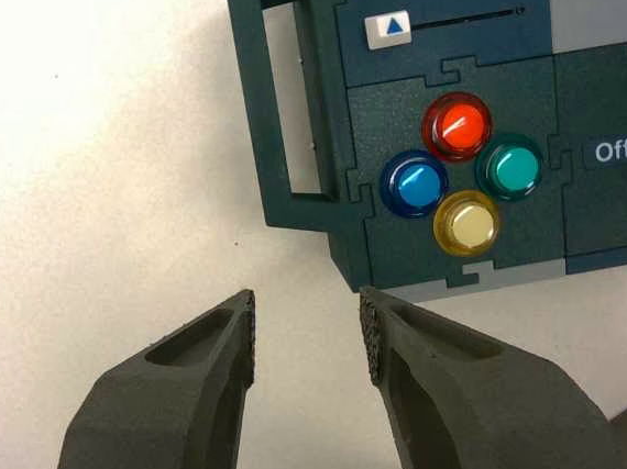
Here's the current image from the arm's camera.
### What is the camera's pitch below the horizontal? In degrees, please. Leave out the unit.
77

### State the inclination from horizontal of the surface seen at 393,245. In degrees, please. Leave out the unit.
0

